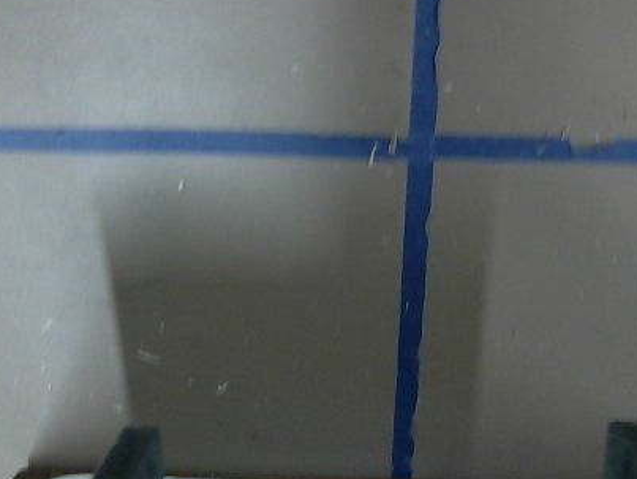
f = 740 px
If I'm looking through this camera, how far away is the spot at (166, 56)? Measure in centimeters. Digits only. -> 27.7
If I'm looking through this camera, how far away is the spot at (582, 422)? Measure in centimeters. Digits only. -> 31.7
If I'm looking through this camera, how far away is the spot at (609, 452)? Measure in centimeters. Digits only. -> 14.1
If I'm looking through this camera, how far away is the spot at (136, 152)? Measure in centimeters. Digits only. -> 29.2
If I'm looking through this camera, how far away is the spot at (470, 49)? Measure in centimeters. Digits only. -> 26.4
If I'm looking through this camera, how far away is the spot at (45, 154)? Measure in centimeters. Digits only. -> 29.7
